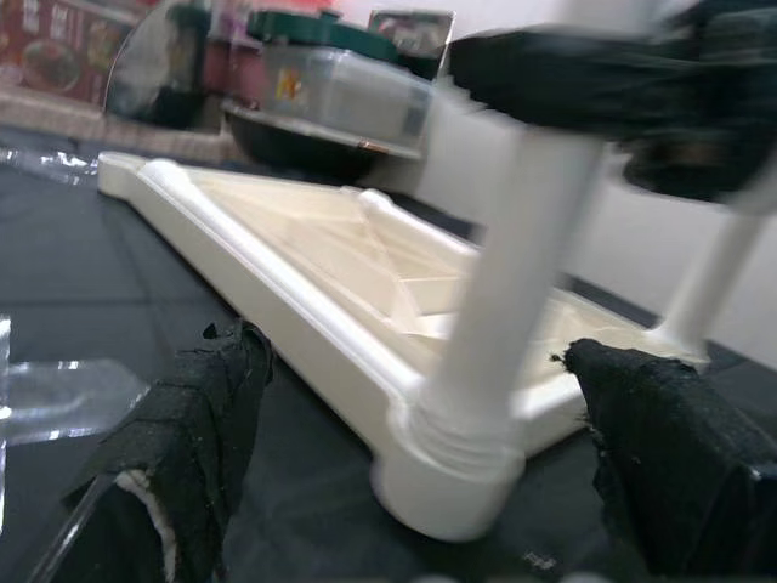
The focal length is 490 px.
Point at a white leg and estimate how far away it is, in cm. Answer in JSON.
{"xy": [446, 476], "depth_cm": 19.0}
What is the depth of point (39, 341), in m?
0.254
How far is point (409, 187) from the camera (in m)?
1.053
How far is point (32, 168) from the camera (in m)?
0.502
